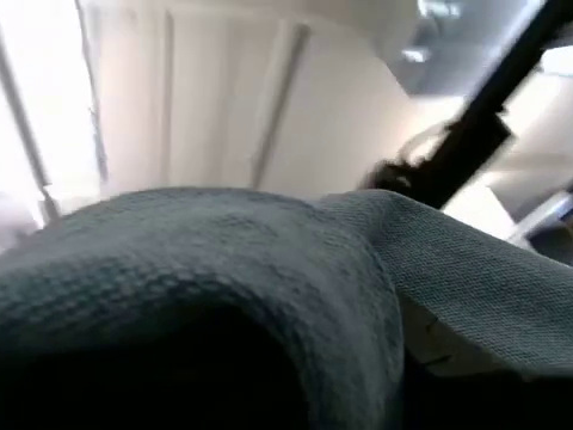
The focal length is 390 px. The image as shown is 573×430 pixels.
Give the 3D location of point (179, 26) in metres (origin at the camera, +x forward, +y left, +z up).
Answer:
(1.112, 0.306, 0.538)

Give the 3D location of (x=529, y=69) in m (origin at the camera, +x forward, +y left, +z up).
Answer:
(0.287, -0.184, 0.110)

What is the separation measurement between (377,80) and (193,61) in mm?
644

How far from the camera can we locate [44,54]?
3.476ft

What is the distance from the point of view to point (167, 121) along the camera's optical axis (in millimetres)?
1339

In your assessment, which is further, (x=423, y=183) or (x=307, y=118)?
(x=307, y=118)

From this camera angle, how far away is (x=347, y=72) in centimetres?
134.0

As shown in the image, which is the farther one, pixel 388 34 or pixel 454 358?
pixel 388 34

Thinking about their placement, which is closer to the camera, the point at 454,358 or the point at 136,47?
the point at 454,358

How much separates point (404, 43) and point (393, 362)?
1.283 meters

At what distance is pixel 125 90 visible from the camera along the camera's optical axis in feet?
3.986

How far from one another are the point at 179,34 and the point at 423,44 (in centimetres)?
72.8

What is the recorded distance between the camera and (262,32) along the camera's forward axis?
1178 mm

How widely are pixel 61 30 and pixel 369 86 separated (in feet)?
3.183

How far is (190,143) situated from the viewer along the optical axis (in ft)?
4.716

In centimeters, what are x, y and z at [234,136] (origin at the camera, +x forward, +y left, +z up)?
(145.8, 19.4, 29.3)

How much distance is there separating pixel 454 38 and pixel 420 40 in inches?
4.20

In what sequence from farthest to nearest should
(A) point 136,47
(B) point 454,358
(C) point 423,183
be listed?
(A) point 136,47, (C) point 423,183, (B) point 454,358

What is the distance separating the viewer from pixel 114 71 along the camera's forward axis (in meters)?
1.160

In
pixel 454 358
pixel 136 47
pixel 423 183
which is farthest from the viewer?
pixel 136 47

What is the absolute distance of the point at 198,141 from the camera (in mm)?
1436

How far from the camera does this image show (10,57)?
3.425 ft

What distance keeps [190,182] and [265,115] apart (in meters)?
0.425
